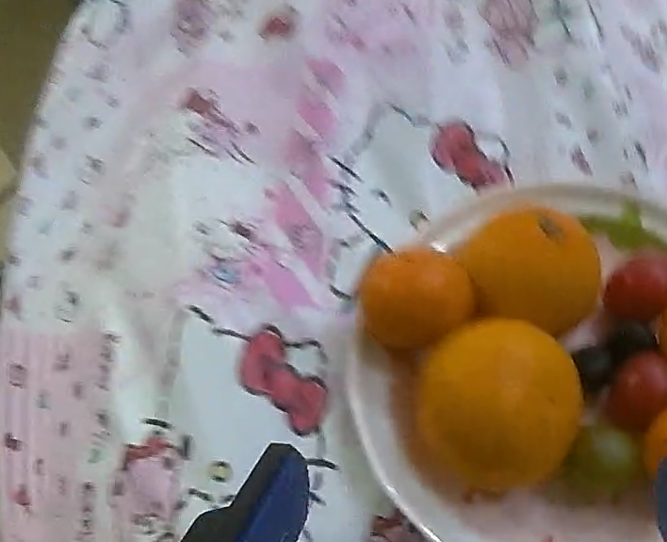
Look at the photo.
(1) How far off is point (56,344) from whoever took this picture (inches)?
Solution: 11.7 inches.
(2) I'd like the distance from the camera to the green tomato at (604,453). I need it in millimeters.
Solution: 196 millimeters.
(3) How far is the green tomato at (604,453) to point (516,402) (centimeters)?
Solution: 4.9 centimeters.
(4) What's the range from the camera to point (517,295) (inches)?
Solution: 8.7 inches.
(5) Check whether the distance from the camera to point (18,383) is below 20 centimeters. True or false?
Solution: False.
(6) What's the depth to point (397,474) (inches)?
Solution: 8.0 inches.
